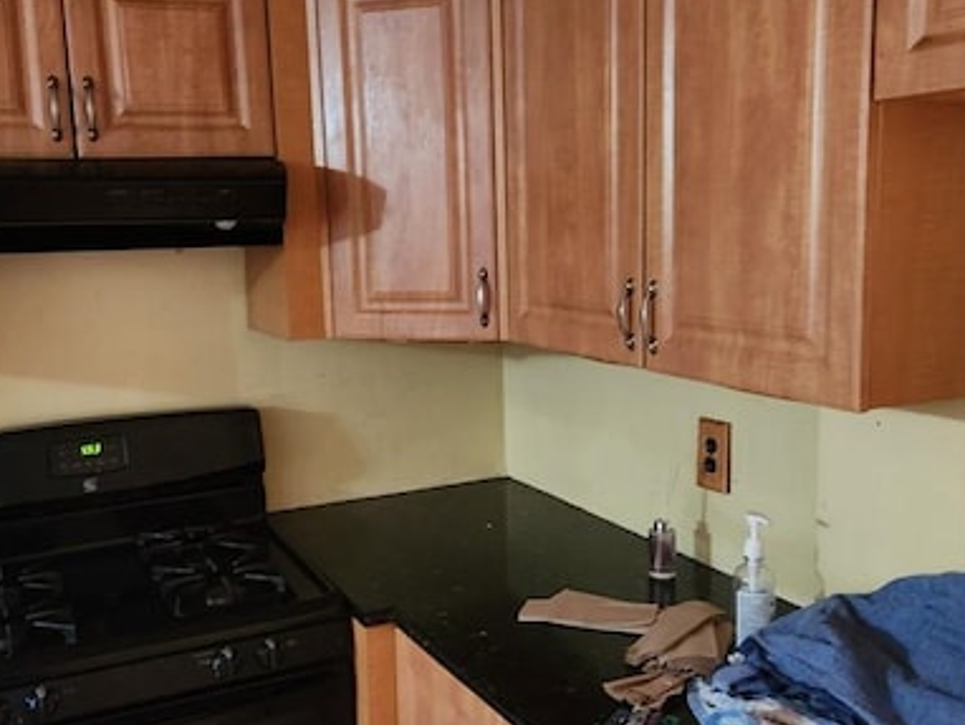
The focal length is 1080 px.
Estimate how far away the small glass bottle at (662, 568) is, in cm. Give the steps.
Edges: (660, 518), (661, 608)
Physical size ≈ 16.2 cm
Size in the image = √((661 − 660)² + (608 − 518)²) = 90 px
Distance from the camera = focal length × physical size / size in the image = 1080 × 16.2 / 90 = 194.4 cm
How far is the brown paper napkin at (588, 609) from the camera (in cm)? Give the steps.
Edges: (523, 602), (655, 618)
Physical size ≈ 22.1 cm
Size in the image = √((655 − 523)² + (618 − 602)²) = 133 px
Distance from the camera = focal length × physical size / size in the image = 1080 × 22.1 / 133 = 179.5 cm
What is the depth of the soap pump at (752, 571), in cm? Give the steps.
Edges: (754, 513), (754, 634)
Physical size ≈ 17.9 cm
Size in the image = 634 − 513 = 121 px
Distance from the camera = focal length × physical size / size in the image = 1080 × 17.9 / 121 = 159.8 cm
